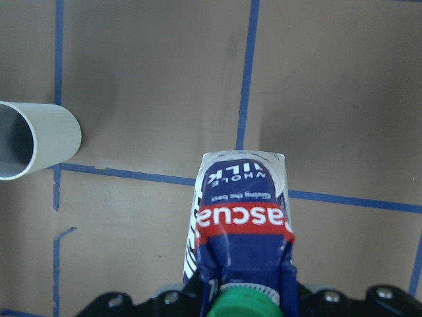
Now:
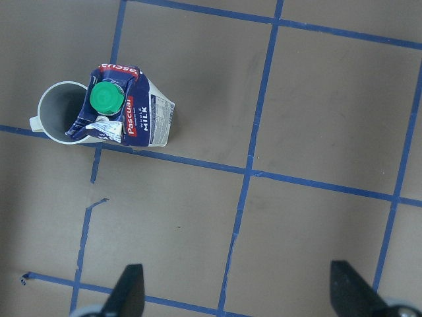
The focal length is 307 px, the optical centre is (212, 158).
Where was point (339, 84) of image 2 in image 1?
[350, 64]
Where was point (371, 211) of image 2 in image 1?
[399, 227]
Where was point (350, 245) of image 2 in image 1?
[372, 270]
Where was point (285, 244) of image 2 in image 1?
hidden
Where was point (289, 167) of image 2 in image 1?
[288, 178]
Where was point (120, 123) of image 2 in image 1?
moved
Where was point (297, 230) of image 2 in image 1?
[303, 254]
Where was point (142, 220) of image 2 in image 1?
[116, 250]
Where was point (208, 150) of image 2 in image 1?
[184, 163]
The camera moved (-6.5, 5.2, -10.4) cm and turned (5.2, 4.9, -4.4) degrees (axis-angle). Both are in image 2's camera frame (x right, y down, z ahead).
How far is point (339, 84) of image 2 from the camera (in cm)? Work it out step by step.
Match in image 1: (350, 64)
Lens distortion: small
Without the rotation = (350, 64) rotated by (-5.2, -4.9, 4.4) degrees = (322, 106)
Disparity in y = 106 - 84 = 22 px
Pixels from centre = 106 - 158 = -52 px
Depth = (focal length * move down - pixels from centre * move ahead) / disparity = (307 * 5.2 - (-52) * (-10.4)) / 22 = (1596.4 - 540.8) / 22 = 1055.6 / 22 = 48.0 cm
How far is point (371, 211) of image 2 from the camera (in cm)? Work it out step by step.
Match in image 1: (399, 227)
Lens distortion: small
Without the rotation = (399, 227) rotated by (-5.2, -4.9, 4.4) degrees = (362, 266)
Disparity in y = 266 - 211 = 55 px
Pixels from centre = 266 - 158 = 108 px
Depth = (focal length * move down - pixels from centre * move ahead) / disparity = (307 * 5.2 - 108 * (-10.4)) / 55 = (1596.4 - (-1123.2)) / 55 = 2719.6 / 55 = 49.4 cm
